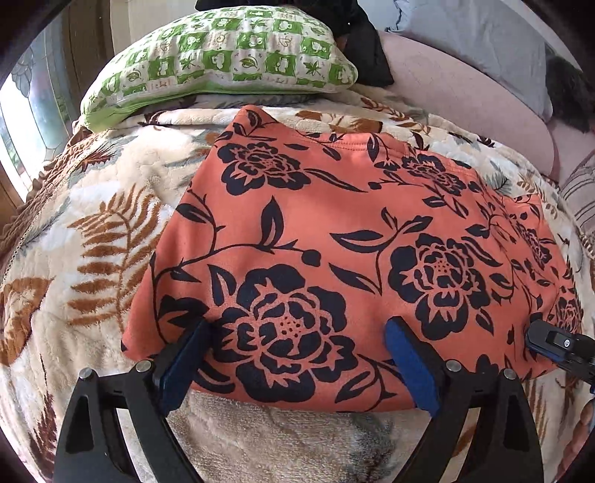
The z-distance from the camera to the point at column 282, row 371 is 3.7 in.
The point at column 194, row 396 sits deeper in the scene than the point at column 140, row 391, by 1.8 in.
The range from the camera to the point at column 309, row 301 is 4.3 in.
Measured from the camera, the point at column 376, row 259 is 4.8 in away.
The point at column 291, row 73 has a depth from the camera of 10.2 in.
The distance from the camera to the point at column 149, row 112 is 10.6 in.
